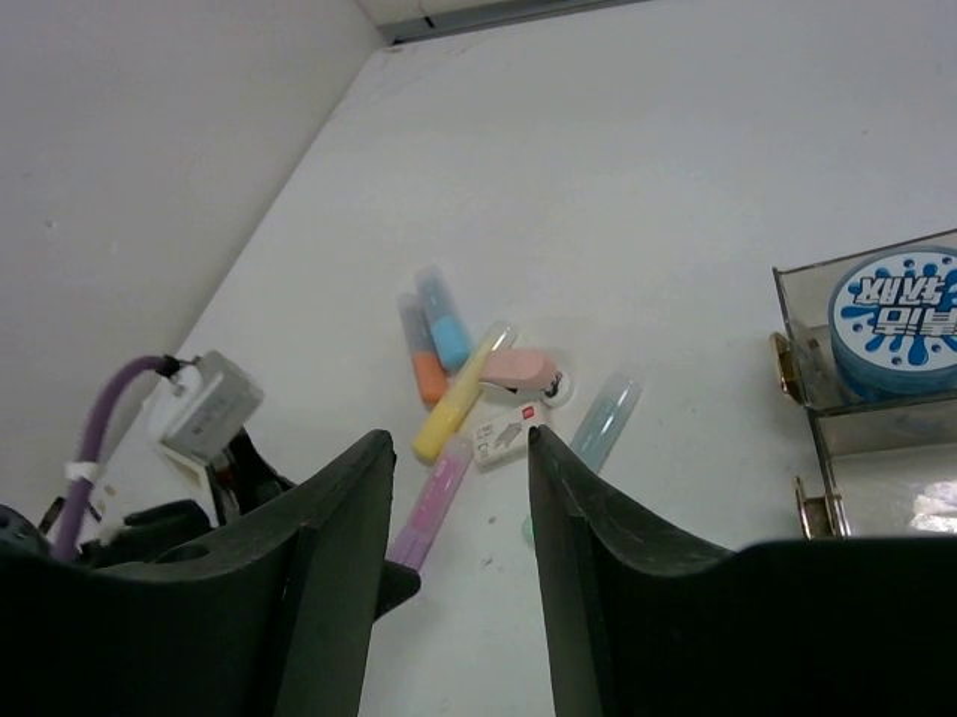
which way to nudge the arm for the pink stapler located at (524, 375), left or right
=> Right.
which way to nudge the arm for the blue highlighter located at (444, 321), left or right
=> Left.
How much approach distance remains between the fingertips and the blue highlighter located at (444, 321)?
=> Approximately 9.9 inches.
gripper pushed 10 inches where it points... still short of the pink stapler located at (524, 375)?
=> No.
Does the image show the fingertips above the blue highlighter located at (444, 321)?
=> No.
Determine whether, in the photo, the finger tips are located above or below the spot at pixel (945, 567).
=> Above.
